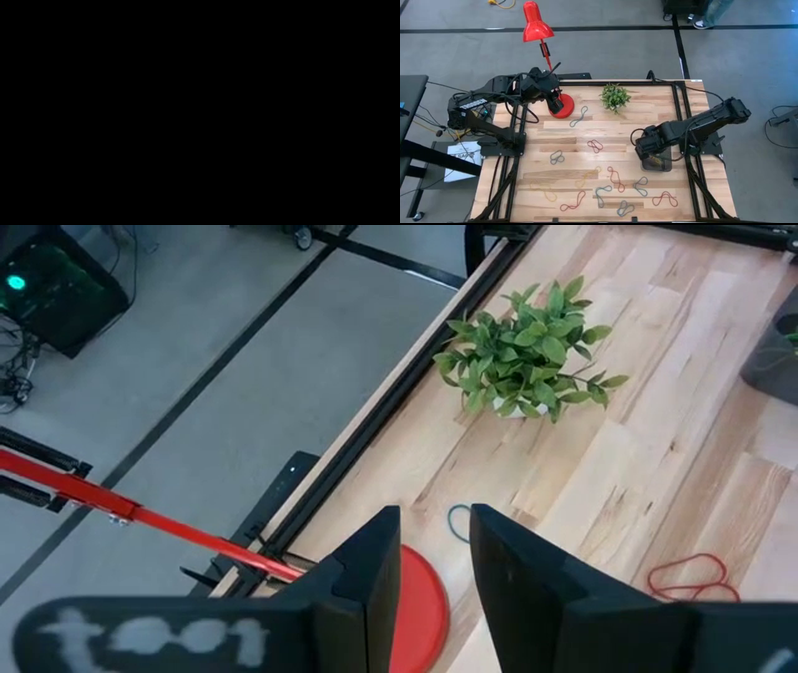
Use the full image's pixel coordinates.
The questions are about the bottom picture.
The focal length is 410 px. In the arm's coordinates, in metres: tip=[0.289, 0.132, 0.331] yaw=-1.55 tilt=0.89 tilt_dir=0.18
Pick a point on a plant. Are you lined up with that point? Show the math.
Plant: at (523, 350)
Where the gripper would land if it went straight down: (478, 643)
Error right in the picture ≈ 0.070 m
Error up in the picture ≈ 0.244 m
Picture right, in the arm's axes = (cos(yaw), sin(yaw)) = (cos(-1.55), sin(-1.55)) = (0.021, -1.000)
Picture up, in the arm's axes = (-sin(yaw), cos(yaw)) = (1.000, 0.021)
Move = error right * picture right + error up * picture up = 0.070 * (0.021, -1.000) + 0.244 * (1.000, 0.021) = (0.245, -0.065) m
Goal = tip + move = (0.289, 0.132) + (0.245, -0.065) = (0.534, 0.067) m
Distance to move = sqrt(0.245^2 + (-0.065)^2) = 0.253 m
Lined up (within 0.02 m)? 0.253 >= 0.02, so no
